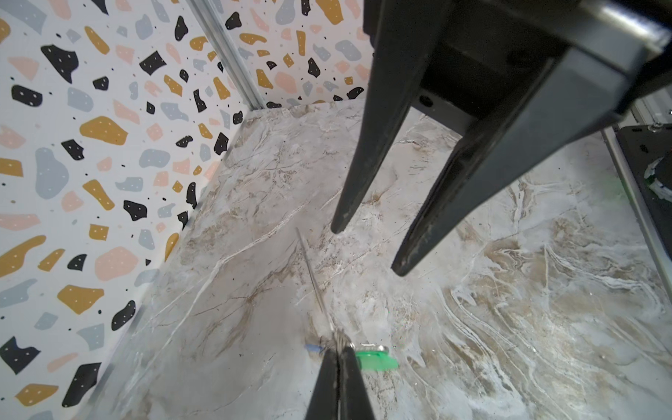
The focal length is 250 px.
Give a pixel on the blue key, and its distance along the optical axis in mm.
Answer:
[313, 348], 318 mm

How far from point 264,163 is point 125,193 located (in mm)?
252

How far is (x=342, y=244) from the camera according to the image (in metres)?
0.392

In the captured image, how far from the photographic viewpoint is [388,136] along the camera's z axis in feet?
0.277

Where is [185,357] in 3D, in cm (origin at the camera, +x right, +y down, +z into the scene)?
(-22.7, 20.6, 35.8)

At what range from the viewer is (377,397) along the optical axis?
0.272m

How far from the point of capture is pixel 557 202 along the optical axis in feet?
1.114

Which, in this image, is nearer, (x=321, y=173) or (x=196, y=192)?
(x=321, y=173)

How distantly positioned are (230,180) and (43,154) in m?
0.269

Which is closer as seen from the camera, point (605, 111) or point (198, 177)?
point (605, 111)

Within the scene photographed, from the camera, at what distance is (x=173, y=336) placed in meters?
0.381

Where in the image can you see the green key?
(373, 360)

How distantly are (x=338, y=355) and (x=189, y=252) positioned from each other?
47.8 cm

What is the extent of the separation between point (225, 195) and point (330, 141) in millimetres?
250

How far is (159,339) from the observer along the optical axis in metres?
0.385

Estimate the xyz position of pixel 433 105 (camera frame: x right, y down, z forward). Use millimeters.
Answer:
(48, -48, 124)

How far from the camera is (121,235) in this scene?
0.431m

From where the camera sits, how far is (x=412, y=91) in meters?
0.080

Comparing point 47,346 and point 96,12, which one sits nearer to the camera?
point 47,346
